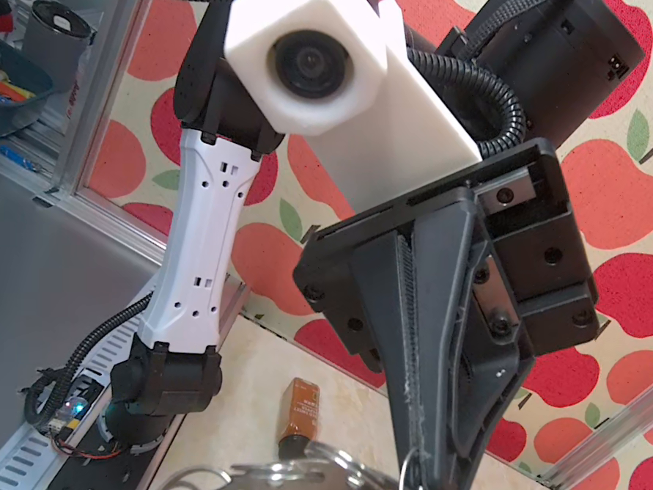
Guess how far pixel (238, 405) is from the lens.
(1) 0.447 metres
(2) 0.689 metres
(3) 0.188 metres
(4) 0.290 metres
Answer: 2
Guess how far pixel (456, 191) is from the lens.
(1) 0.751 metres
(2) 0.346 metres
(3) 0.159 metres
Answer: 3
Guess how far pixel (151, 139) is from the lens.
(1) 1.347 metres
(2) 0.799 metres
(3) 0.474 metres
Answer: 2
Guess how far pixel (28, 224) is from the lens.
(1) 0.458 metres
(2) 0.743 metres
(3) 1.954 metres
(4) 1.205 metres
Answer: 2
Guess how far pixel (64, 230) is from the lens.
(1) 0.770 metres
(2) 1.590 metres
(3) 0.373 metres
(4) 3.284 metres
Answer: 1
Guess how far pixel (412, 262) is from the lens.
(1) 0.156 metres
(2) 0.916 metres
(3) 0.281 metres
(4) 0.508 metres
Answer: 1
